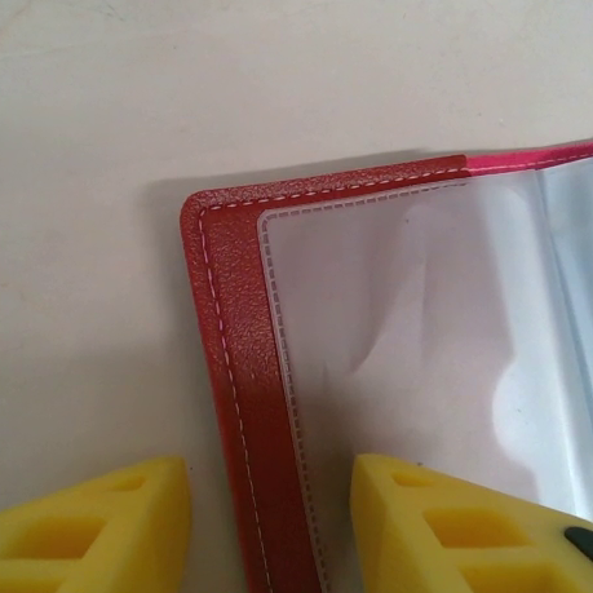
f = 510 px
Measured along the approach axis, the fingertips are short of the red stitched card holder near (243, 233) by 2.0 centimeters.
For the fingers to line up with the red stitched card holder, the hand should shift 0.5 centimeters left.
